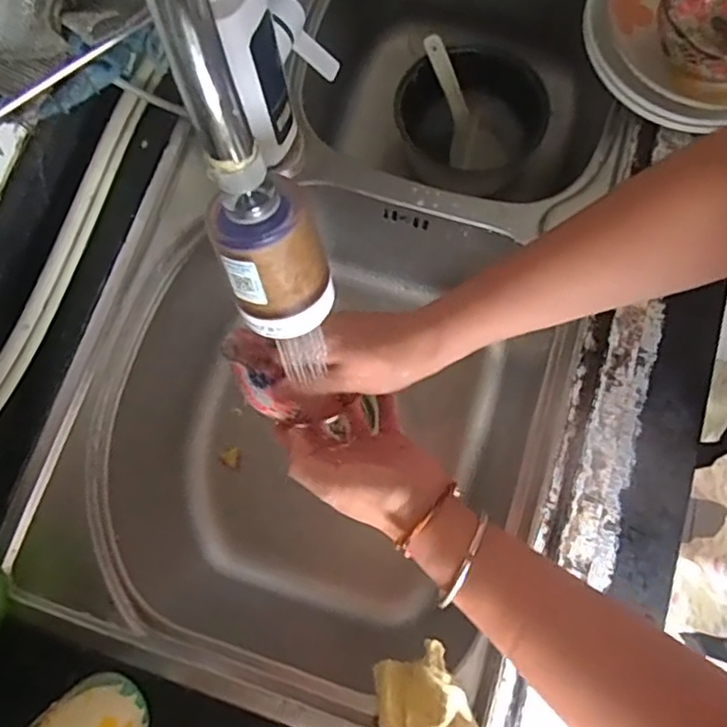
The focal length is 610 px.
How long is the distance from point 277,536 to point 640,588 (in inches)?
13.99

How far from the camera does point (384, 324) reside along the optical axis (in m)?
0.40

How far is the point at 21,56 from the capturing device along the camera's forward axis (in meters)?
0.34

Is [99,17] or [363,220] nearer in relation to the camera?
[99,17]

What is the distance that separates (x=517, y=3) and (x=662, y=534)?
588mm

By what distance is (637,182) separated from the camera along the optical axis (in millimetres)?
327

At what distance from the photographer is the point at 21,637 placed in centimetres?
47.5

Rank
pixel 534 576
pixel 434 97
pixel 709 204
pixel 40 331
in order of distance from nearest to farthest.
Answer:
pixel 709 204 < pixel 534 576 < pixel 40 331 < pixel 434 97

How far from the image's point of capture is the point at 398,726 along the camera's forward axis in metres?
0.46

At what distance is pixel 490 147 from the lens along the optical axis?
687 mm

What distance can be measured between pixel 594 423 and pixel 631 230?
20.8 cm

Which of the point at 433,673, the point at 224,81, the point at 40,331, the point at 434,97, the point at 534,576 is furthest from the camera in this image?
the point at 434,97

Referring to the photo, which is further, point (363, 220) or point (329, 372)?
point (363, 220)

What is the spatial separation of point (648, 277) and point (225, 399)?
462mm

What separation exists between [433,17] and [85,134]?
1.472ft

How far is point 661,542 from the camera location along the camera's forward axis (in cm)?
47.2

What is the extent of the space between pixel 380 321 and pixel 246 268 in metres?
0.14

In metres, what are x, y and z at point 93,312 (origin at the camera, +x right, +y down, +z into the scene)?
(-0.235, -0.046, 0.527)

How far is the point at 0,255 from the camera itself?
50.5 centimetres

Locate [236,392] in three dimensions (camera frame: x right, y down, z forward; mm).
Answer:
(-139, 31, 669)

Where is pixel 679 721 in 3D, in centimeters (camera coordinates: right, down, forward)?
(14.9, 16.8, 29.5)

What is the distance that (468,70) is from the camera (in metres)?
0.68

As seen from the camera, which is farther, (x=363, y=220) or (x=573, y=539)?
(x=363, y=220)
